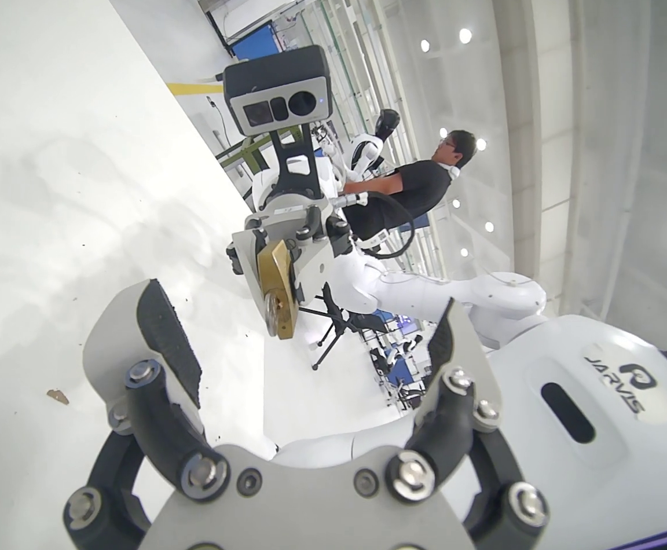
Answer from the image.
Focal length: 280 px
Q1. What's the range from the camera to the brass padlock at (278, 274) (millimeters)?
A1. 127 millimeters

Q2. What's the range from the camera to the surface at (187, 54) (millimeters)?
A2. 2837 millimeters

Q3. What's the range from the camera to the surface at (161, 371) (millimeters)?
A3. 70 millimeters

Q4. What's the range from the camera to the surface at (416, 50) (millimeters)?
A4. 4567 millimeters

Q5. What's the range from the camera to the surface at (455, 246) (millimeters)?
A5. 5715 millimeters

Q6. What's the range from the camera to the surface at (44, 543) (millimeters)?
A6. 106 millimeters

